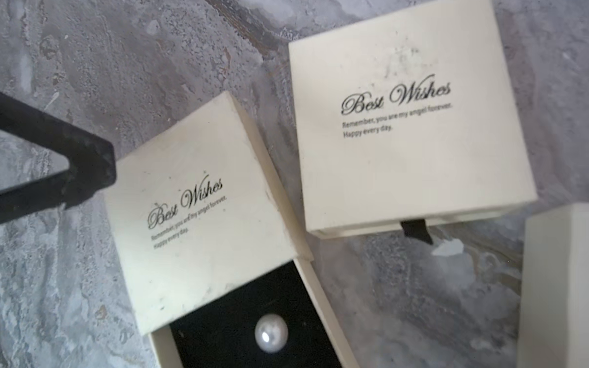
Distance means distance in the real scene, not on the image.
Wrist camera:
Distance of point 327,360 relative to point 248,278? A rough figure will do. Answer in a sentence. The segment joining point 248,278 and point 327,360 has a length of 5 centimetres.
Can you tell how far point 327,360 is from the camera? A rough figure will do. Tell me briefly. Point 327,360 has a depth from the camera of 13 centimetres.
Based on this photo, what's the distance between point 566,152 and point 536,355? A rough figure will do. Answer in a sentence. The vector from point 566,152 to point 536,355 has a length of 8 centimetres.
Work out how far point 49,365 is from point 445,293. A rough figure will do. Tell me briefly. The straight-line distance between point 49,365 and point 445,293 is 22 centimetres.
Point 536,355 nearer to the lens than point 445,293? yes
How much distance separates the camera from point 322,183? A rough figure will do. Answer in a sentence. Seen from the camera, point 322,183 lies at a depth of 13 centimetres.
